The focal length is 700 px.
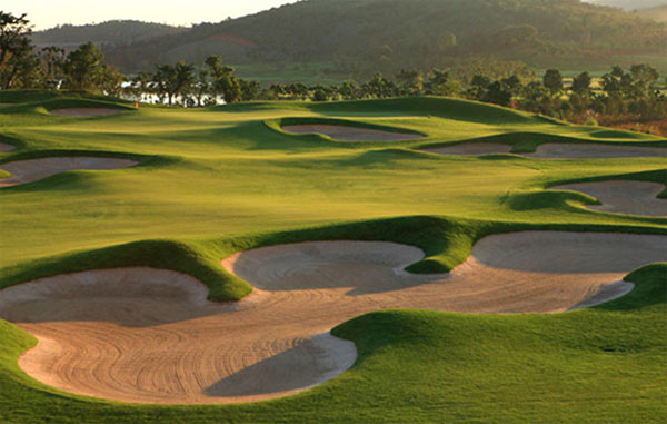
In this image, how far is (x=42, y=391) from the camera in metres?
9.97

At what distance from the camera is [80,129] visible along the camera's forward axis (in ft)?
148

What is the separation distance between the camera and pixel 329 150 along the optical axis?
139 feet

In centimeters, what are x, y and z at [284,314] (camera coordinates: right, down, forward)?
(-104, 214, 1477)

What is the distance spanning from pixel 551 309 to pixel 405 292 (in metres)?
3.23

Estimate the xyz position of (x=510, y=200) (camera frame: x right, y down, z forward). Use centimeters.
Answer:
(649, -41, 2578)

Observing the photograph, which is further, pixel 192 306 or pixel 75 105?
pixel 75 105

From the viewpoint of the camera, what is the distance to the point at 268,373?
11.5 meters

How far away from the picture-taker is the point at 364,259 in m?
18.5

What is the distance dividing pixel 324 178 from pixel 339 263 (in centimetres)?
1387

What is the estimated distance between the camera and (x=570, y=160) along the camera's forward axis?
3862 centimetres

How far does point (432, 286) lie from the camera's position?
16422 mm

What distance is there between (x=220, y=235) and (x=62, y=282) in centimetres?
460

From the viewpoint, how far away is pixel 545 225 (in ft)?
67.7

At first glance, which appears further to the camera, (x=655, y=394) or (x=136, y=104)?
(x=136, y=104)

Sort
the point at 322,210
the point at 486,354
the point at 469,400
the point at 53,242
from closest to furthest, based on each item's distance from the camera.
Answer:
1. the point at 469,400
2. the point at 486,354
3. the point at 53,242
4. the point at 322,210

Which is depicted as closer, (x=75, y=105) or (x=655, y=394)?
(x=655, y=394)

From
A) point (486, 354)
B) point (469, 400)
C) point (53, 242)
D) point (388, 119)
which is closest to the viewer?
point (469, 400)

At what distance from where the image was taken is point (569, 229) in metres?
20.6

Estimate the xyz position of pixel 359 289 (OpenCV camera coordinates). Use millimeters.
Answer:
(611, 1820, 16469)

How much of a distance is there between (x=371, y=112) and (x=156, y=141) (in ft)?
89.2

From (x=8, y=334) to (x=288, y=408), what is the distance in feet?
19.9

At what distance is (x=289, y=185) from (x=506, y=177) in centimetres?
997
